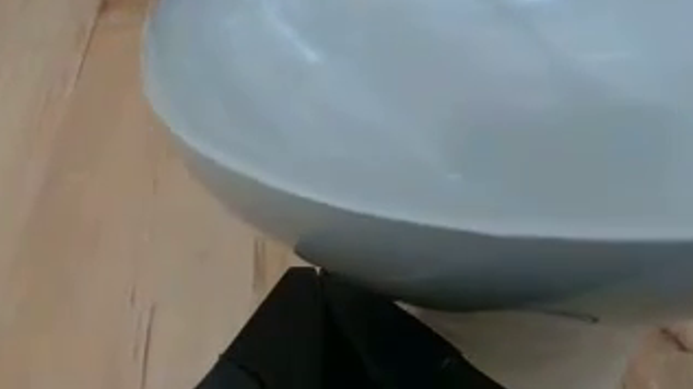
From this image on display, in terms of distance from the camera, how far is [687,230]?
7.6 centimetres

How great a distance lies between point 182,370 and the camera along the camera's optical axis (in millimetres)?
229

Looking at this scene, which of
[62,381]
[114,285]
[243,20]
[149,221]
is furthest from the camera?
[149,221]

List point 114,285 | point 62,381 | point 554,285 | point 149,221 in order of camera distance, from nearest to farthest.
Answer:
point 554,285 → point 62,381 → point 114,285 → point 149,221

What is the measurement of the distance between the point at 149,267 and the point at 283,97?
176mm

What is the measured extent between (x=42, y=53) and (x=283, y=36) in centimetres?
28.1

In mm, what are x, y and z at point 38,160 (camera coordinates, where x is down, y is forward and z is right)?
(-14, 287, -131)

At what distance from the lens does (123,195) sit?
281mm

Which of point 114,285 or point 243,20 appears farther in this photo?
point 114,285

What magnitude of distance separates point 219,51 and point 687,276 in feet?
0.22

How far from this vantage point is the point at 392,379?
7.1cm

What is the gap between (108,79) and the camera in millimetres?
332

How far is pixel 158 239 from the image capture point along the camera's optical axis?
10.48 inches

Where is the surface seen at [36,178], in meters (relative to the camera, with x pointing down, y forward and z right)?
(-0.007, 0.281, -0.129)

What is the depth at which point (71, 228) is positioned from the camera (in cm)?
26.4

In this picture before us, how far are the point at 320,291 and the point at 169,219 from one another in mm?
192

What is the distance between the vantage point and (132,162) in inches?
11.61

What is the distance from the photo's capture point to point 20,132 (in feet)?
0.98

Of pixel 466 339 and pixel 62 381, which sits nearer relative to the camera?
pixel 466 339

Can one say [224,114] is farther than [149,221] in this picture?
No

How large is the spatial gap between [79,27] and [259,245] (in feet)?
0.58

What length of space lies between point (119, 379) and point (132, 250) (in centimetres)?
5.5

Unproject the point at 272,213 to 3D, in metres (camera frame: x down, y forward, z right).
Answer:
(0.002, 0.085, -0.009)
